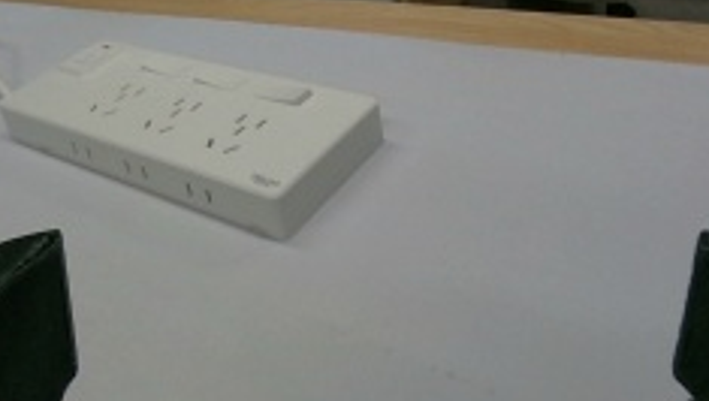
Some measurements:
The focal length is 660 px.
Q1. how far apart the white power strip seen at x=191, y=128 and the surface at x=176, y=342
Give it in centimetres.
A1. 11.8 cm

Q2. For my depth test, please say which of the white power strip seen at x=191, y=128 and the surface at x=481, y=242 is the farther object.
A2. the white power strip seen at x=191, y=128

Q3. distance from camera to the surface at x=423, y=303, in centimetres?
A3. 24.9 cm

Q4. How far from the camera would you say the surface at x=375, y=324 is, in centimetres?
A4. 24.3 cm

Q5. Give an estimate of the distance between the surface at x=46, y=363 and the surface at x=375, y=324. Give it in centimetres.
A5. 17.3 cm

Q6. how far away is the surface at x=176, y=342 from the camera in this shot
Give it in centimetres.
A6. 24.5 cm

